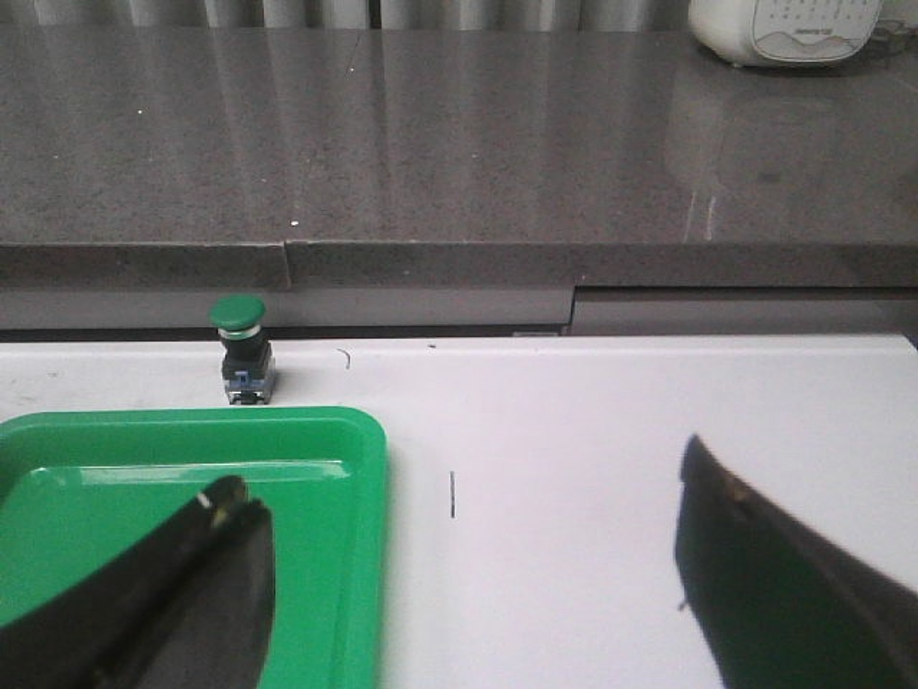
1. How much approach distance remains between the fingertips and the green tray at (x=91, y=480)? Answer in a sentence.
For the fingertips to be even with the green tray at (x=91, y=480), the arm must advance 296 millimeters.
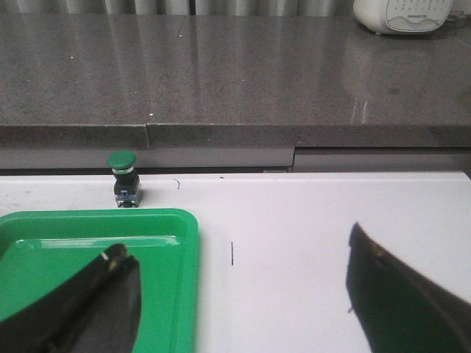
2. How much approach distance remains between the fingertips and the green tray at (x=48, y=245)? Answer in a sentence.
For the fingertips to be even with the green tray at (x=48, y=245), the arm must advance 297 millimeters.
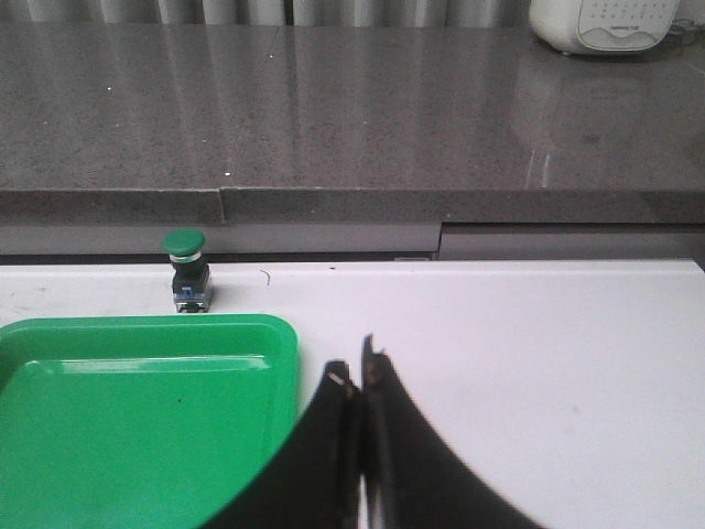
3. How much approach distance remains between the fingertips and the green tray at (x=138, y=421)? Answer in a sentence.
For the fingertips to be even with the green tray at (x=138, y=421), the arm must advance 248 millimeters.
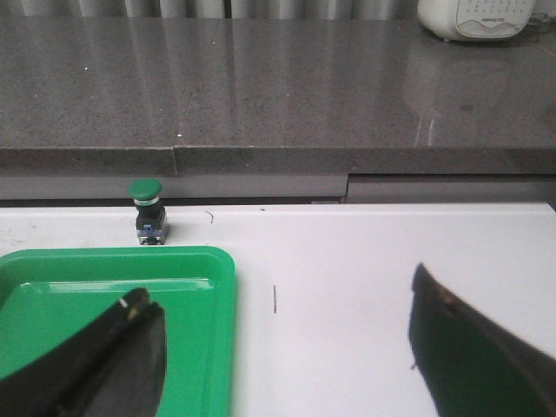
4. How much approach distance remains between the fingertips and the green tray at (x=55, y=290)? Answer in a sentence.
For the fingertips to be even with the green tray at (x=55, y=290), the arm must advance 298 millimeters.
